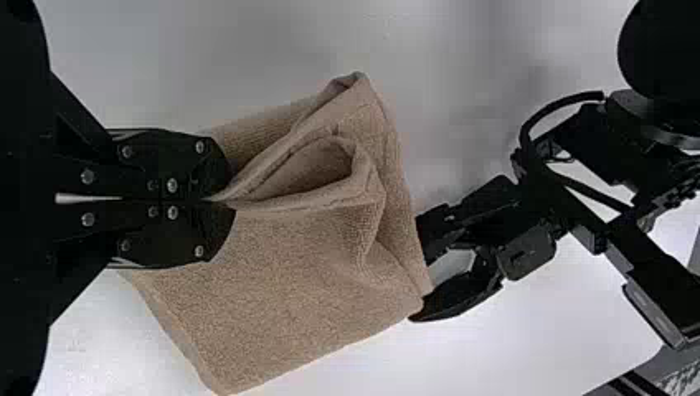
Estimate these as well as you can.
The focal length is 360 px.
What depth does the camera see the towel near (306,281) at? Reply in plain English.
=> Roughly 26.1 centimetres.
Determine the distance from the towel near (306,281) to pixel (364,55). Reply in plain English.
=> About 17.0 centimetres.
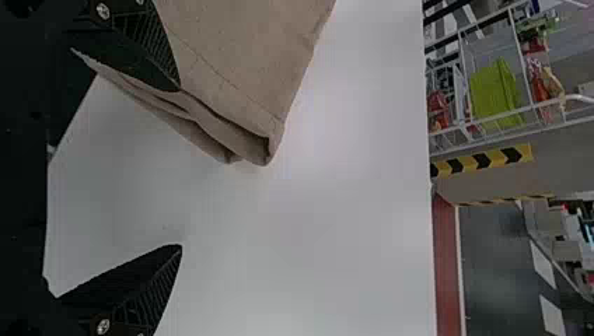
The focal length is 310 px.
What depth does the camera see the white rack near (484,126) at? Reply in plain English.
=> Roughly 169.1 centimetres.
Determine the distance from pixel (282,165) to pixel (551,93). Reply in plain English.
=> About 171.8 centimetres.
